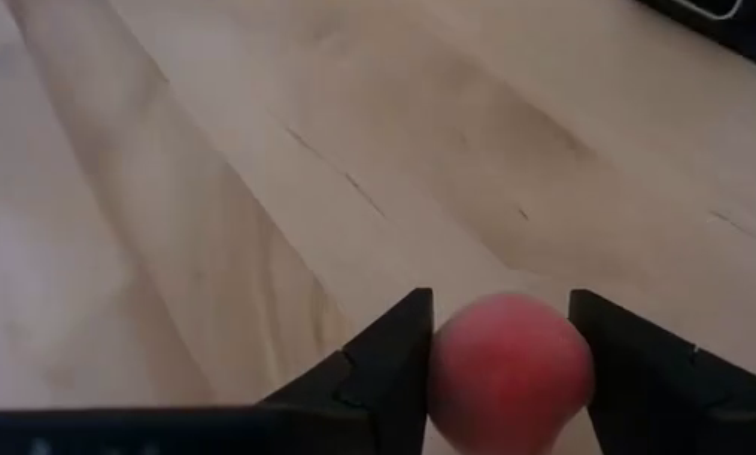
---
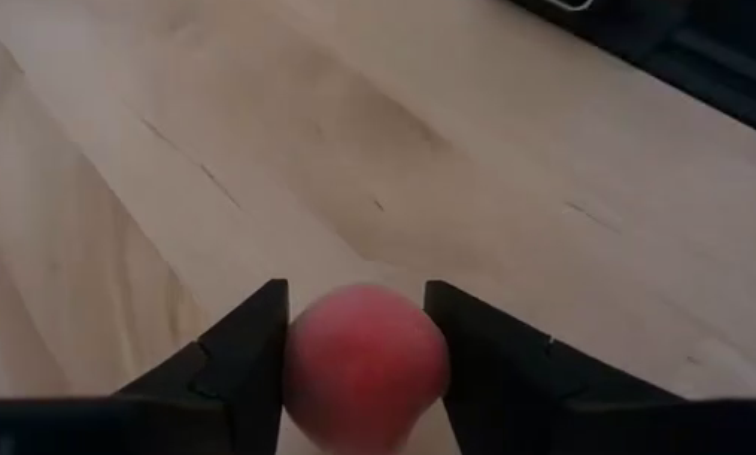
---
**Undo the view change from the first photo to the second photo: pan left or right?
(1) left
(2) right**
1

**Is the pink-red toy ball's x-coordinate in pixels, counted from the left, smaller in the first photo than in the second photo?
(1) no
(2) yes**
1

